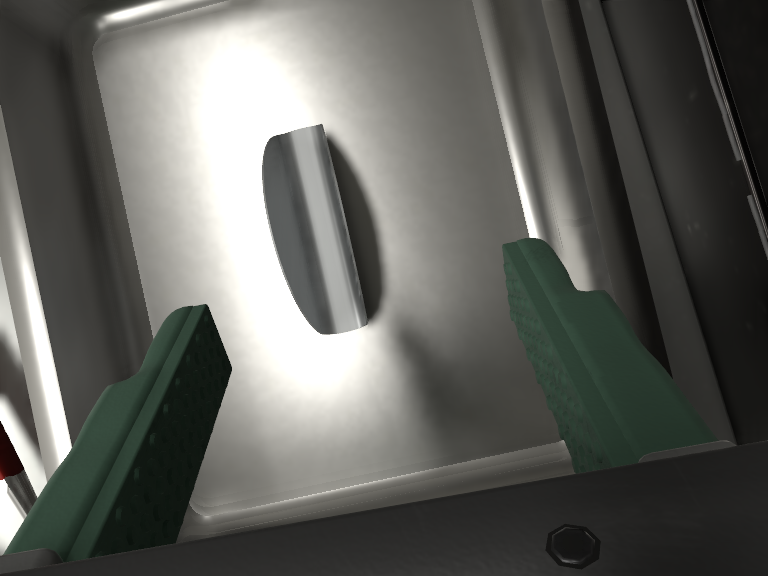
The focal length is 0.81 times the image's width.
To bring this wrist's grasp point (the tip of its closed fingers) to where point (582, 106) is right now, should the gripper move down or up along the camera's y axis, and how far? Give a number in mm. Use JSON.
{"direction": "up", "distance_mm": 79}

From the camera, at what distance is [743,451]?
6.2cm

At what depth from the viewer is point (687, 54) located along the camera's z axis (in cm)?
25.2

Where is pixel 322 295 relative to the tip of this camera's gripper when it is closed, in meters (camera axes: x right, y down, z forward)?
(-0.026, -0.001, 0.167)

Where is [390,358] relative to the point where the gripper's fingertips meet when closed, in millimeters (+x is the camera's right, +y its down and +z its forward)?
(9, 31, 168)

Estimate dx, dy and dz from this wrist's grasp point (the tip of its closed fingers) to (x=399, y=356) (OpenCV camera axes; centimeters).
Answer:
(1.4, 3.0, 16.7)

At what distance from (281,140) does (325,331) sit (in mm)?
101

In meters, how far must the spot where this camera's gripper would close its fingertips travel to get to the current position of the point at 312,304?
0.160

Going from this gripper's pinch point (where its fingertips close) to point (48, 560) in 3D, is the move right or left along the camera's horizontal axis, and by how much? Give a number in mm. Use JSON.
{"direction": "left", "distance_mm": 39}

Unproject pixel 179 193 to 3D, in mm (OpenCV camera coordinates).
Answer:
(-108, -50, 331)

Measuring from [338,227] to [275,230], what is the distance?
45 millimetres

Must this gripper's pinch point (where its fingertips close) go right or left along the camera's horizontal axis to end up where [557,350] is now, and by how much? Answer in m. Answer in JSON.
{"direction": "right", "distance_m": 0.035}

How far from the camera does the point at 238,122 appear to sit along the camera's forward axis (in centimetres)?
32.9

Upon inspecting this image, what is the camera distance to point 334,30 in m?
0.327

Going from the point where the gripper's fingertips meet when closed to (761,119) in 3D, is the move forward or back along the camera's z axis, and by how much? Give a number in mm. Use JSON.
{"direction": "forward", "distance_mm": 67}

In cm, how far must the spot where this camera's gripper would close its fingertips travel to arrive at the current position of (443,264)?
17.2

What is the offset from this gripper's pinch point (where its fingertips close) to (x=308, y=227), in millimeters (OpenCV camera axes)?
(-33, -36, 169)

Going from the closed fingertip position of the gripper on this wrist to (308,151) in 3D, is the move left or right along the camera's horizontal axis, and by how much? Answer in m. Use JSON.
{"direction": "left", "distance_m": 0.033}

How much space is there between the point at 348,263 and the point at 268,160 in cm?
6.4

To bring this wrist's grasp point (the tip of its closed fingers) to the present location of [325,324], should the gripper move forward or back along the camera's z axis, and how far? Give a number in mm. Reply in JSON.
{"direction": "forward", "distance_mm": 165}
